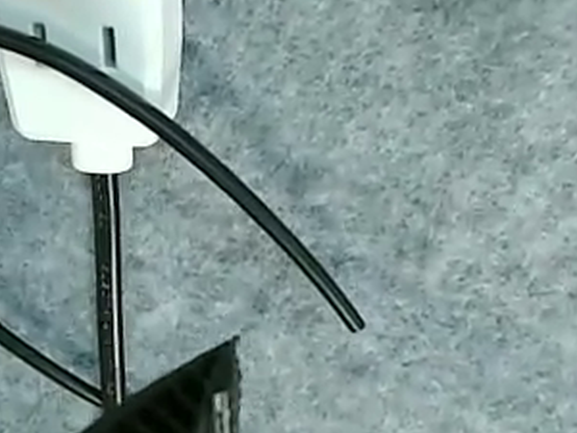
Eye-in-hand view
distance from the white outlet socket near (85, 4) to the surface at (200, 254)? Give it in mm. 66 millimeters
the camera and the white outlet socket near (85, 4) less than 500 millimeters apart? Yes
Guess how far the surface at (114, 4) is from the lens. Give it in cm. 20 centimeters
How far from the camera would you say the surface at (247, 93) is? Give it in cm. 21 centimeters
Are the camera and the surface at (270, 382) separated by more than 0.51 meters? No
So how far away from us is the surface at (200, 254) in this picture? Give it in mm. 220 millimeters
